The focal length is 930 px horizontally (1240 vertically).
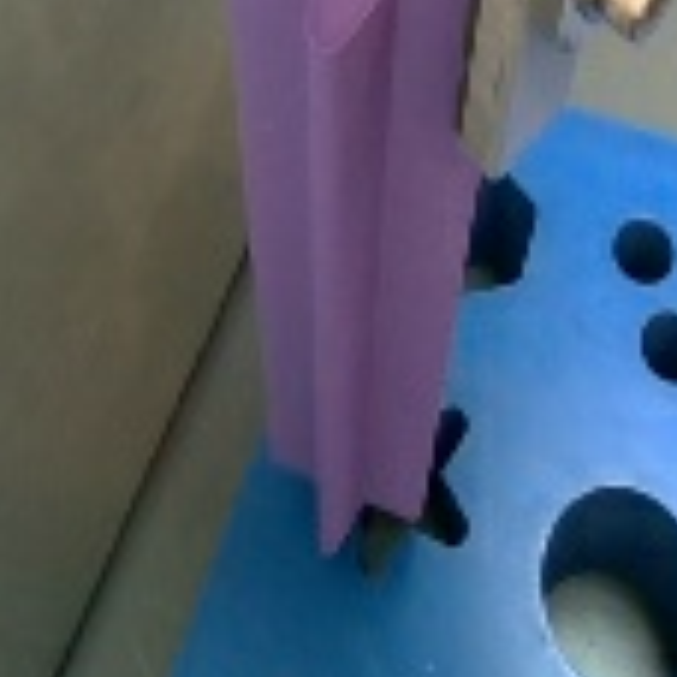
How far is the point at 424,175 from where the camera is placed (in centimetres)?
15.3

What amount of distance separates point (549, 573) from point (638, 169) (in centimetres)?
10.3

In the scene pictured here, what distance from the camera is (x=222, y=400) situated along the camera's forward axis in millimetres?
344

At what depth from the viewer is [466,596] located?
0.258m

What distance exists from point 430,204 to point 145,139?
7.83 inches

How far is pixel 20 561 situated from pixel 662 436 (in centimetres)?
19.7

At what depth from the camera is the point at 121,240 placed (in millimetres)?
326

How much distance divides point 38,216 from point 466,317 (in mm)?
142

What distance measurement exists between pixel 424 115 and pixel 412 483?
10.0 cm

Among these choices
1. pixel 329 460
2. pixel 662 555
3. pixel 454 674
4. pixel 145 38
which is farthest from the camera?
pixel 145 38

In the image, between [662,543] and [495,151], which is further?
[662,543]

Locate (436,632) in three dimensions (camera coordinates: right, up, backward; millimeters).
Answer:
(26, -58, -255)

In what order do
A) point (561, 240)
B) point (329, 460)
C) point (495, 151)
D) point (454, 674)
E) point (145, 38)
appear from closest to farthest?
point (495, 151), point (329, 460), point (454, 674), point (561, 240), point (145, 38)

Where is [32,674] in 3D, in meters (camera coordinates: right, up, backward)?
(-0.096, -0.078, -0.301)

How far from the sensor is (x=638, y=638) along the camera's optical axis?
0.955 feet

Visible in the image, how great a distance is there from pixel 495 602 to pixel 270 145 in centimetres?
13.2

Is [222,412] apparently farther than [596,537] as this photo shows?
Yes

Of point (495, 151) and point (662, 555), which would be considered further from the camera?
point (662, 555)

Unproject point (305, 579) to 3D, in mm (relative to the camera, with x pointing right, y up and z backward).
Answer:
(-9, -49, -264)

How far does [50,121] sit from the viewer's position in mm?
311

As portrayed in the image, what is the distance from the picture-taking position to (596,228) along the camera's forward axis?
0.298 m

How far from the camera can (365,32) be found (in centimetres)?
12.7

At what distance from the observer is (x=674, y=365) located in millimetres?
295
